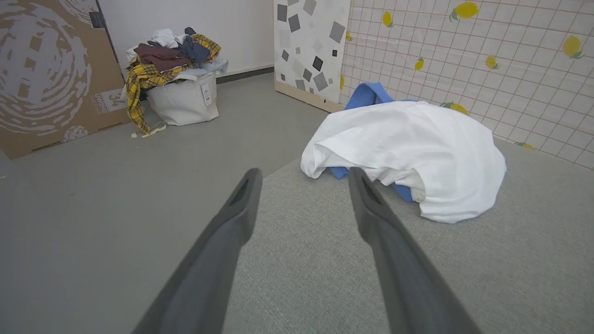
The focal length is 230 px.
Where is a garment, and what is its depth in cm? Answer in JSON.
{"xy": [413, 144], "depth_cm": 26.5}
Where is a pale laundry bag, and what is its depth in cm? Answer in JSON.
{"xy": [183, 99], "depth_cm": 111.2}
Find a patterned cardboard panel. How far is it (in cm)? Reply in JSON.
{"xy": [46, 73], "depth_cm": 89.2}
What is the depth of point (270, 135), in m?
1.149
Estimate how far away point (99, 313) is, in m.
0.492
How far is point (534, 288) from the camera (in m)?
0.191
